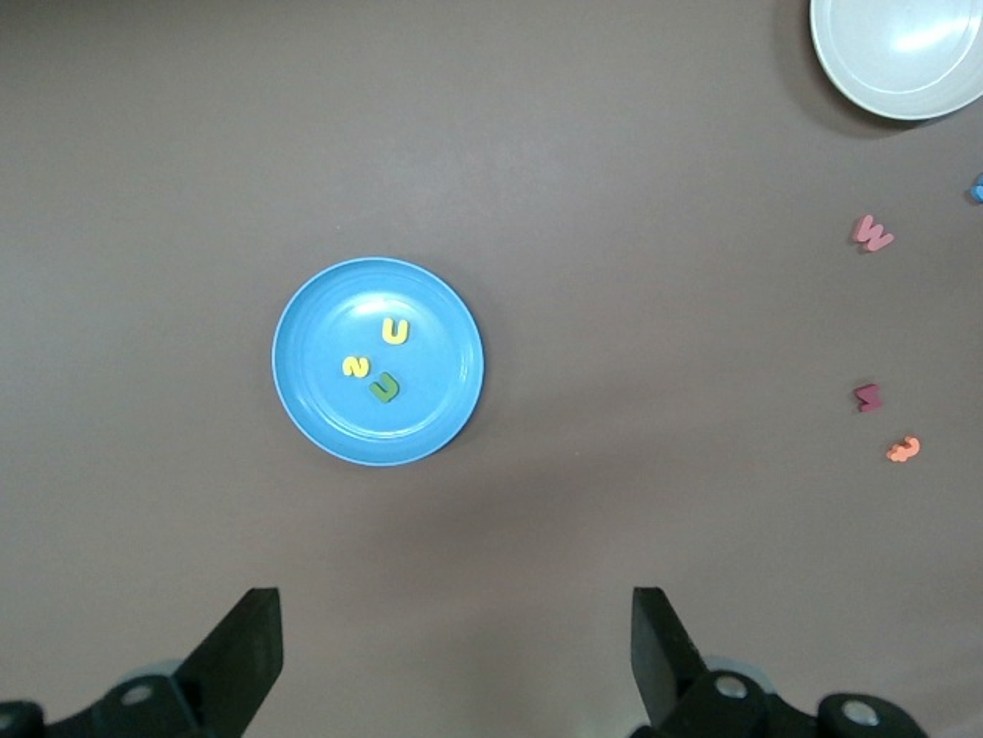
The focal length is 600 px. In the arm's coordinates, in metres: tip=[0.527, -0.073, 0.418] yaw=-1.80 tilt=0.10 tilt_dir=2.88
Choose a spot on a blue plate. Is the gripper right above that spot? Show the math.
Blue plate: pixel (317, 398)
Spot straight below the gripper: (486, 357)
Offset right in the image ~ -0.165 m
Offset up in the image ~ -0.034 m
Image right, in the arm's axes = (cos(yaw), sin(yaw)) = (cos(-1.80), sin(-1.80)) = (-0.227, -0.974)
Image up, in the arm's axes = (-sin(yaw), cos(yaw)) = (0.974, -0.227)
Move = offset right * image right + offset up * image up = -0.165 * (-0.227, -0.974) + (-0.034) * (0.974, -0.227) = (0.004, 0.168) m
Target = tip + move = (0.527, -0.073) + (0.004, 0.168) = (0.531, 0.095) m
Length of the move = sqrt(0.004**2 + 0.168**2) = 0.168 m
Lined up (within 0.02 m)? 0.168 >= 0.02, so no
